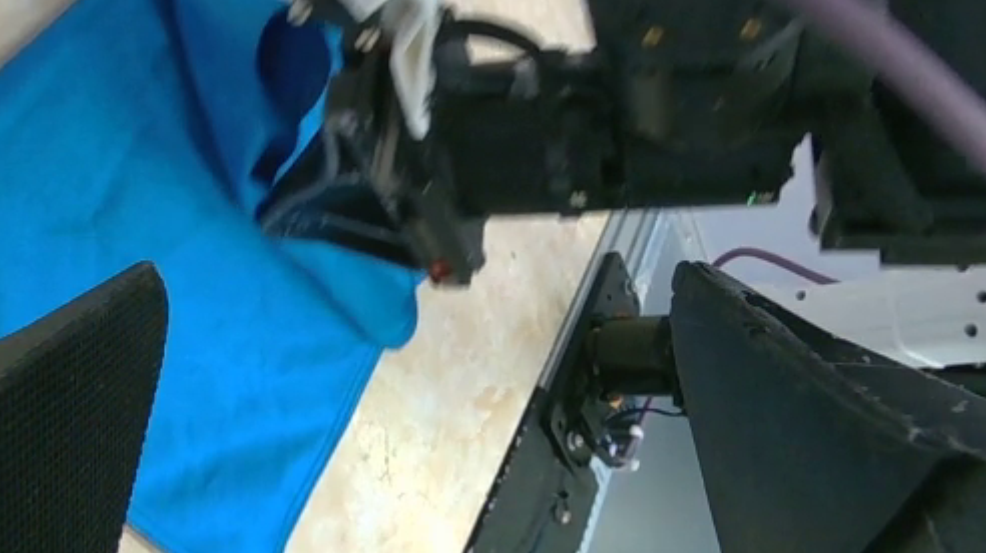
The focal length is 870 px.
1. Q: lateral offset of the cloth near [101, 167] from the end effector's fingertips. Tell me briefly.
Probably 5.0 inches left.
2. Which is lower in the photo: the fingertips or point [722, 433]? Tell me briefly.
In the photo, point [722, 433] appears lower than the fingertips.
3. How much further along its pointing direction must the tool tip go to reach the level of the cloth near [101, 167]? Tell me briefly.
5.6 inches ahead.
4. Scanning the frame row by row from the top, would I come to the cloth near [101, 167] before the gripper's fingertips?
Yes.
